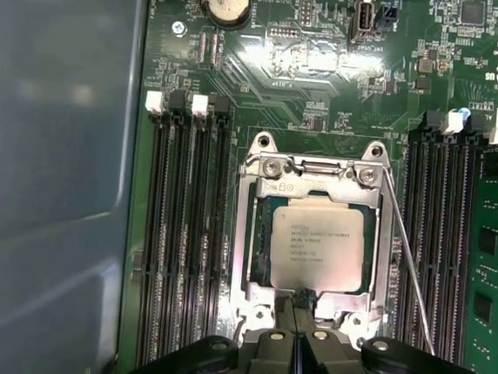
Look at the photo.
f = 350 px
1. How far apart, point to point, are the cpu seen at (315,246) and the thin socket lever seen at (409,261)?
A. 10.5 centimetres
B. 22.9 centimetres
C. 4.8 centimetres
C
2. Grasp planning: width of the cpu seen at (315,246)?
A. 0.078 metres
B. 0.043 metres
B
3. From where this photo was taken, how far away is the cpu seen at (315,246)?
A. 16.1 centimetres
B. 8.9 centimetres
A
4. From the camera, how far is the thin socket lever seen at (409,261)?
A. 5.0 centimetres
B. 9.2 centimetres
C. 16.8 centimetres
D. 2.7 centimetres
C
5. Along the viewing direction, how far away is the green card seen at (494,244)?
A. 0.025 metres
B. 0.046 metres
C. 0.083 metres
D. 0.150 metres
D
